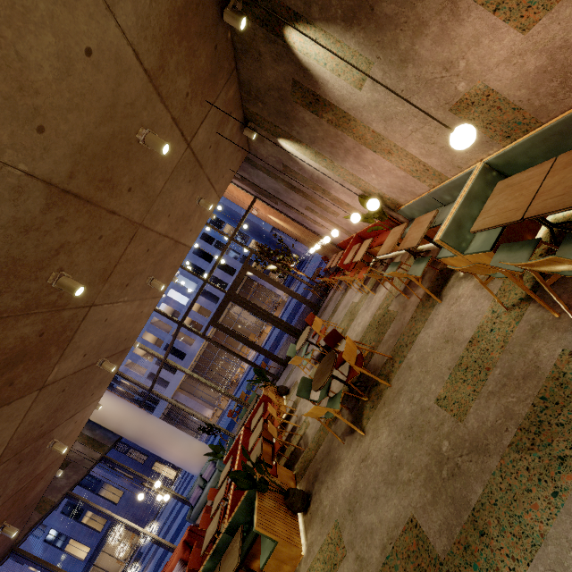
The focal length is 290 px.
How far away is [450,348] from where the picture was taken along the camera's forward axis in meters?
3.59

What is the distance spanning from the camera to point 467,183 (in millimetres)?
3713

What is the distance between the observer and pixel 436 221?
4.88m

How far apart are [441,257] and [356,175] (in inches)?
104

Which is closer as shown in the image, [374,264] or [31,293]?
[31,293]

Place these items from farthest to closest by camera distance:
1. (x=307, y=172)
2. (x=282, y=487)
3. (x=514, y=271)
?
(x=307, y=172), (x=282, y=487), (x=514, y=271)

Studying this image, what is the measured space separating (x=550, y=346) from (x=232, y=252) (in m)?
66.9

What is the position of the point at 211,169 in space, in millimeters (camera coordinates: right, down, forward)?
(-1558, -2436, 5973)

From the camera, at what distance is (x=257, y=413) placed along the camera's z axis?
8.06 m

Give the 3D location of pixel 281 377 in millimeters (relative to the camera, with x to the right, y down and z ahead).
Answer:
(-161, 3666, 11445)

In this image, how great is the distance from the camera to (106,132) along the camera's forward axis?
297 centimetres

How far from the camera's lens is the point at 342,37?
10.4ft

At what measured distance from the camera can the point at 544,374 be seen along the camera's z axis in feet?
7.83

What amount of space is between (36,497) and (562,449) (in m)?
10.3

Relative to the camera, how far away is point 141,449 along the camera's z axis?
139 feet

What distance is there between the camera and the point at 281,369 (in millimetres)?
12469

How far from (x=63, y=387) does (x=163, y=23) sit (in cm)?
575

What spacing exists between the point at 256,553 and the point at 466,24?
7303 millimetres

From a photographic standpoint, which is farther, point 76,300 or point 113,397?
point 113,397

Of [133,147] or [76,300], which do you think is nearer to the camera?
[133,147]

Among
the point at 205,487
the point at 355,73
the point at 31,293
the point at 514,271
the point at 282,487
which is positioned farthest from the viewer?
the point at 205,487

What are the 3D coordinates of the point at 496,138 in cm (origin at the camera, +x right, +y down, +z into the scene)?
(243, -171, 330)

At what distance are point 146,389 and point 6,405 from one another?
409 inches
